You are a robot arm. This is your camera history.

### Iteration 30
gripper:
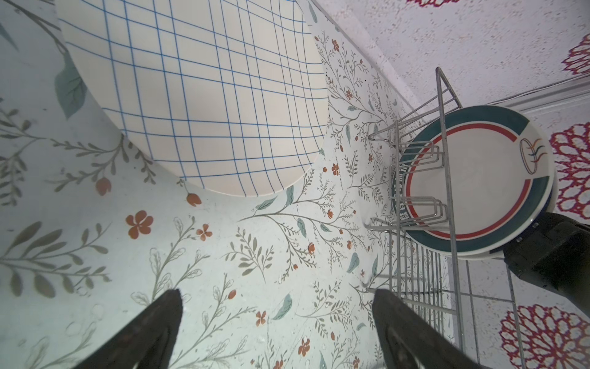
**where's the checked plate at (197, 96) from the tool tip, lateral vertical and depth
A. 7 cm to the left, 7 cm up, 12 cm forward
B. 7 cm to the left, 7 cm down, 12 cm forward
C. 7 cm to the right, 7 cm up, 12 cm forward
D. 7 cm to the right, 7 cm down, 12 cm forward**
A


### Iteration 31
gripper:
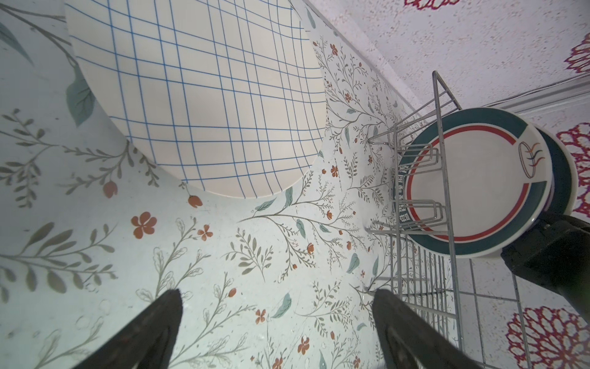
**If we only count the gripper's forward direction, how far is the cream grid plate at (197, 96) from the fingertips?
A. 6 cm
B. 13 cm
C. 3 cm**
B

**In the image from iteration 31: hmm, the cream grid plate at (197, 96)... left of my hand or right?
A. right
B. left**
B

